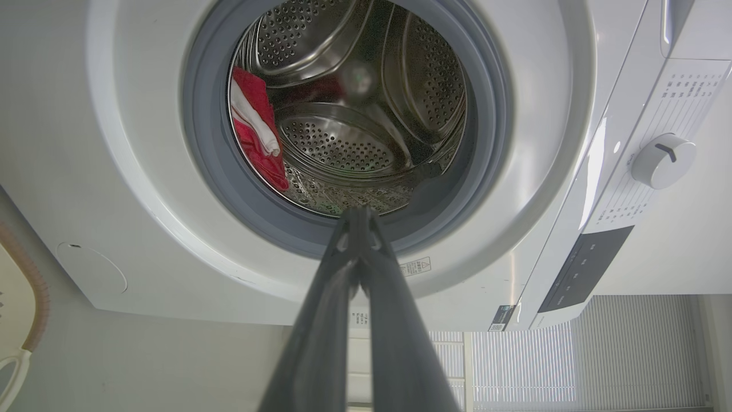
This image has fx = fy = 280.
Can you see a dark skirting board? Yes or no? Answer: no
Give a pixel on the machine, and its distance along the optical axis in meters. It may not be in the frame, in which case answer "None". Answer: (132, 143), 0.316 m
